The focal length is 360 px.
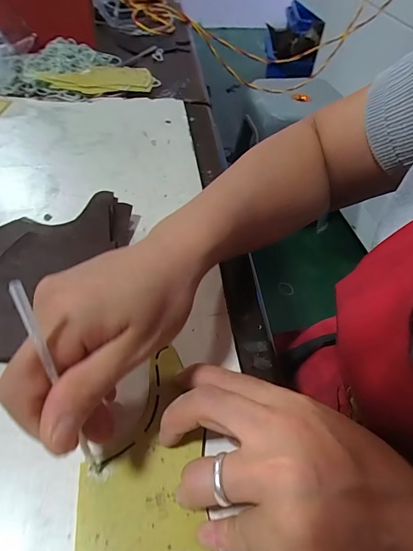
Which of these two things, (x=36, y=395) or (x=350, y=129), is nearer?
(x=36, y=395)

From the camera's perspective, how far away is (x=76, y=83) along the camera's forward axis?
1.645 feet

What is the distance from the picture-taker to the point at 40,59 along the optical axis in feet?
1.766

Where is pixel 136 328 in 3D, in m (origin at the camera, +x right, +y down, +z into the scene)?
(-0.034, 0.025, 0.174)

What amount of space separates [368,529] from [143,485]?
0.118 meters

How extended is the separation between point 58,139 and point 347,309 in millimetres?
384

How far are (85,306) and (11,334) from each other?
0.119m

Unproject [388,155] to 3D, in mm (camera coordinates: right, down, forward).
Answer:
(131, -86, 261)

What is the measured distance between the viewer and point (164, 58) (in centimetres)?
62.3

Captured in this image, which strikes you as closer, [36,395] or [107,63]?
[36,395]

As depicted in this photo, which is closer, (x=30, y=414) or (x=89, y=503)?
(x=30, y=414)

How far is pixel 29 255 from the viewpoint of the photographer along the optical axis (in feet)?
0.955

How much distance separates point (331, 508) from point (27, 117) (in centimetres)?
51.5

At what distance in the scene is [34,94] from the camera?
0.498 metres

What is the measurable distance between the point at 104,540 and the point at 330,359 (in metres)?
0.242

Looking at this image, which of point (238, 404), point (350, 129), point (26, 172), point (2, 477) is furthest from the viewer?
point (26, 172)

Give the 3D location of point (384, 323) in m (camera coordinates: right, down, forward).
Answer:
(0.086, 0.023, 0.174)

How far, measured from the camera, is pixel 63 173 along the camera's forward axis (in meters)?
0.382

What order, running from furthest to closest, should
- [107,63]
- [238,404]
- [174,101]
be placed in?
1. [107,63]
2. [174,101]
3. [238,404]

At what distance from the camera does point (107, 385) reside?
0.167 meters

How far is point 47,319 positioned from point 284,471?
122mm

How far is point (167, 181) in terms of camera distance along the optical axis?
0.387 meters

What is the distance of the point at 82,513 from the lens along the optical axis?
193mm
